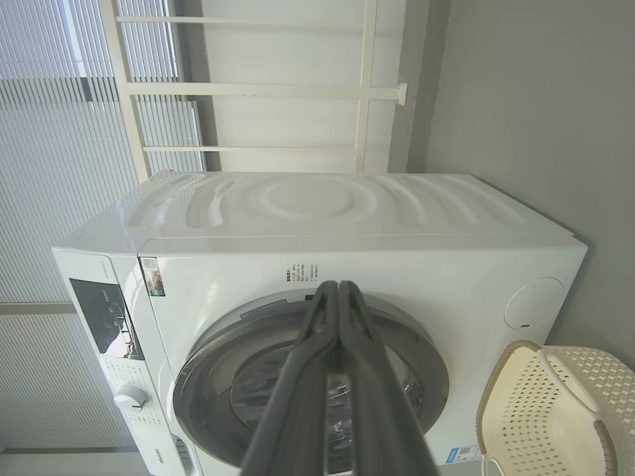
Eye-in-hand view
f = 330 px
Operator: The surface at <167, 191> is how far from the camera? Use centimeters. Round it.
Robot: 73 cm.
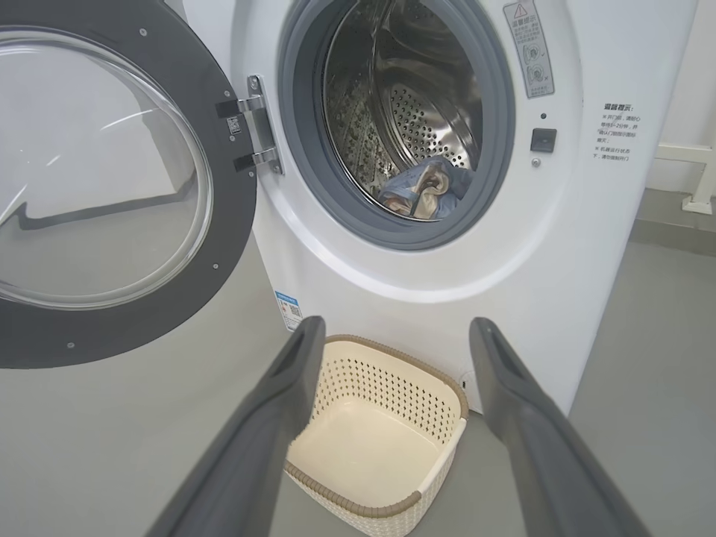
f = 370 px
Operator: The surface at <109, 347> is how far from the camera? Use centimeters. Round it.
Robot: 50 cm.
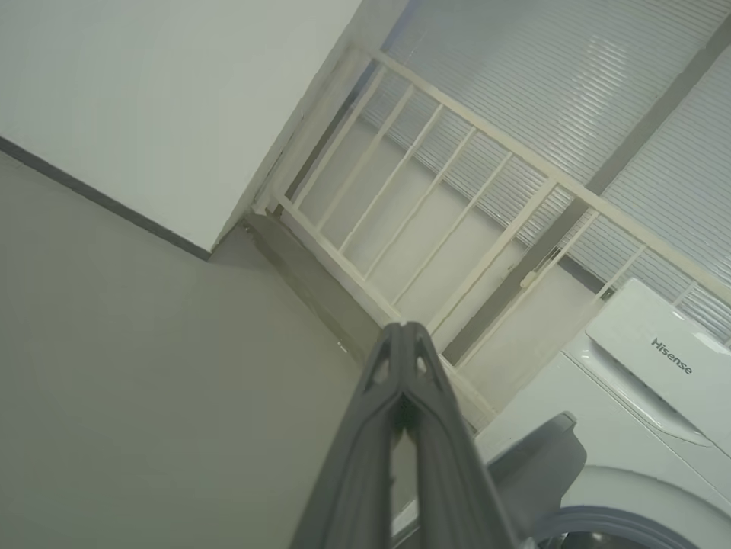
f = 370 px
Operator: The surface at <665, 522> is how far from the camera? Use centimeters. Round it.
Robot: 39 cm.
